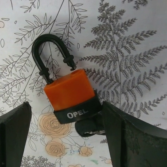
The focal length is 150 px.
far object the orange padlock at [71, 91] vs the point at [61, 141]:
The point at [61, 141].
closer one (the black-headed key at [88, 127], the point at [80, 150]):
The black-headed key at [88, 127].
3D dist the orange padlock at [71, 91] to the black-headed key at [88, 127]:
5 cm.
the point at [51, 60] behind the point at [113, 120] (depth):
3 cm.
the point at [164, 131] camera distance:
8 cm.
